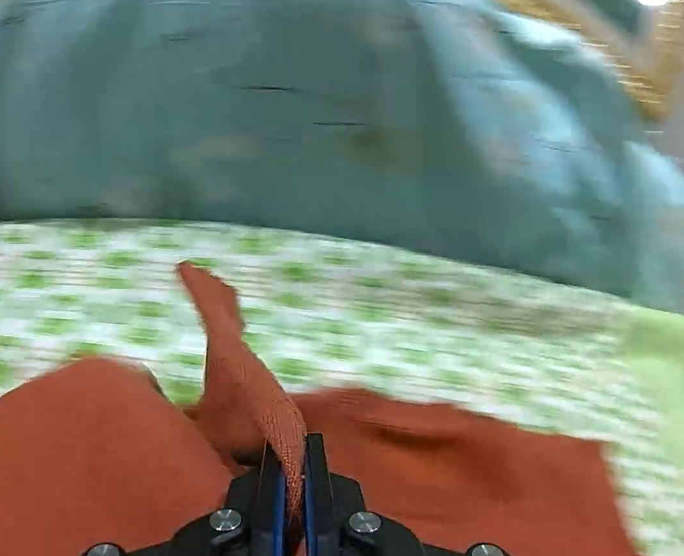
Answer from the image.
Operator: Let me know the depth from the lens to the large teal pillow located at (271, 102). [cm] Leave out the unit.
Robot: 32.6
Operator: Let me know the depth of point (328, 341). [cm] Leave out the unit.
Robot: 34.5
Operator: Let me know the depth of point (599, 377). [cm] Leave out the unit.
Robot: 45.7
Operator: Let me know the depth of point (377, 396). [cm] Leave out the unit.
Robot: 32.1
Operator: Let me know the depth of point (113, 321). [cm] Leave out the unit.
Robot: 28.4
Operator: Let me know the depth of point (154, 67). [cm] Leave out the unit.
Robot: 28.3
